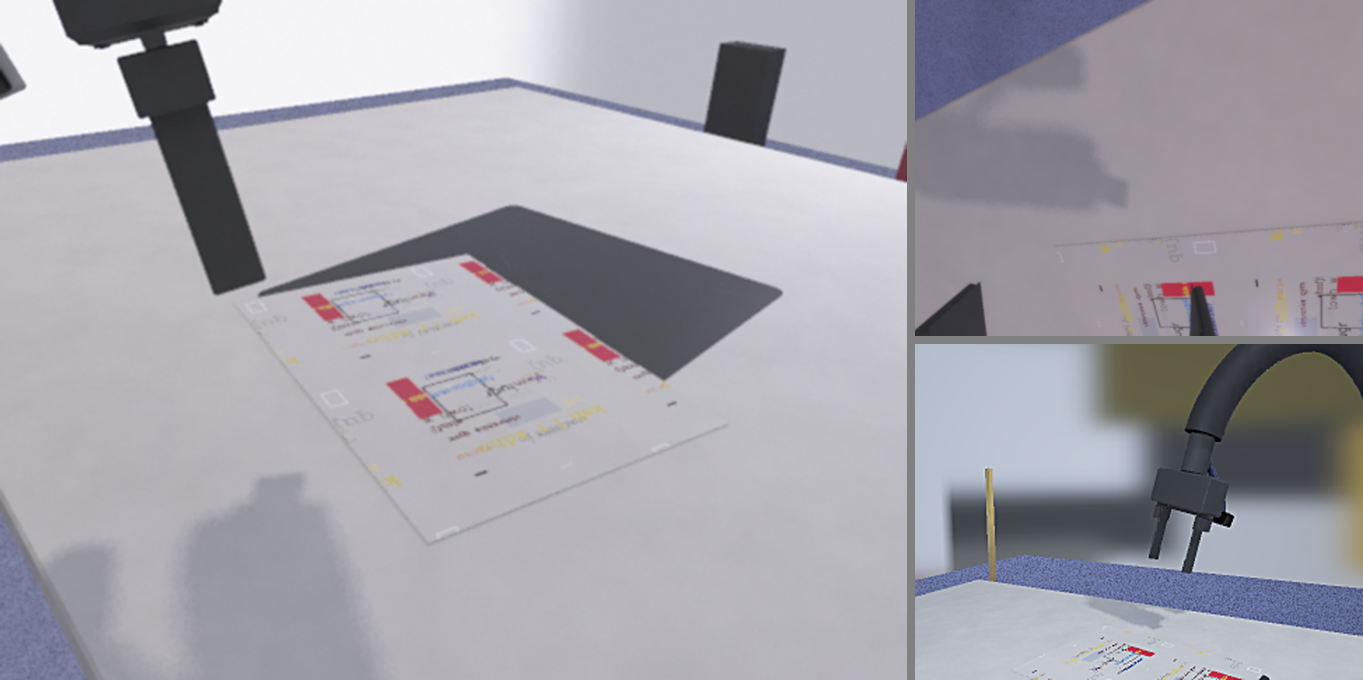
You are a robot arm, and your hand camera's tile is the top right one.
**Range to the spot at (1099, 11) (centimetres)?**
I'd estimate 104.3 cm.

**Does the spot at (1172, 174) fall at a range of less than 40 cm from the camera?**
yes

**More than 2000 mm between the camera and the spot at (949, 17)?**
no

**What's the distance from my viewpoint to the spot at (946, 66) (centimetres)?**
Roughly 128.2 cm.

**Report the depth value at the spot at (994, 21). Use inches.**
The spot at (994, 21) sits about 45.5 in away.

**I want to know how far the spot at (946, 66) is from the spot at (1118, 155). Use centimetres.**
Close to 145.6 cm.

